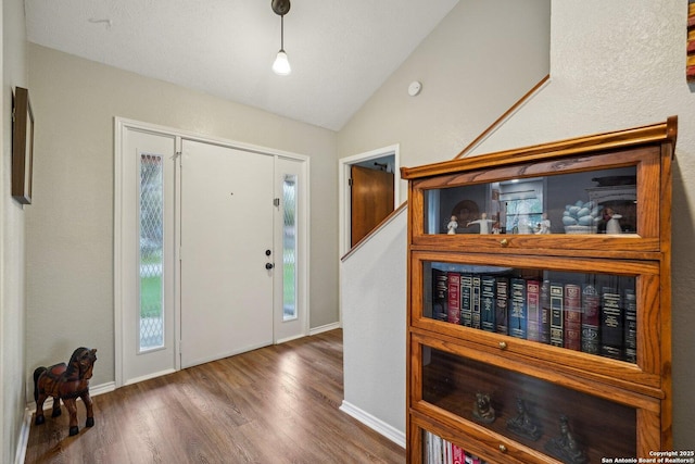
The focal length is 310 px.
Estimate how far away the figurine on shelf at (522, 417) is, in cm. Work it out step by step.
Edges: (507, 421), (541, 436)
Physical size: about 14.2 cm
Apparent size = sqrt((541 - 507)^2 + (436 - 421)^2) = 37 px
Distance = focal length * physical size / apparent size = 310 * 14.2 / 37 = 119.0 cm
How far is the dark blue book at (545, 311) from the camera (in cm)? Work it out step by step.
Edges: (545, 279), (544, 343)
Physical size: about 22.8 cm
Apparent size = sqrt((545 - 544)^2 + (343 - 279)^2) = 64 px
Distance = focal length * physical size / apparent size = 310 * 22.8 / 64 = 110.4 cm
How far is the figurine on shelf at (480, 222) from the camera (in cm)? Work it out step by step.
Edges: (467, 223), (494, 223)
Physical size: about 10.8 cm
Apparent size = 494 - 467 = 27 px
Distance = focal length * physical size / apparent size = 310 * 10.8 / 27 = 124.0 cm
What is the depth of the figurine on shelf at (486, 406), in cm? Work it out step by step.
Edges: (484, 393), (484, 423)
Physical size: about 12.4 cm
Apparent size = 423 - 393 = 30 px
Distance = focal length * physical size / apparent size = 310 * 12.4 / 30 = 128.1 cm
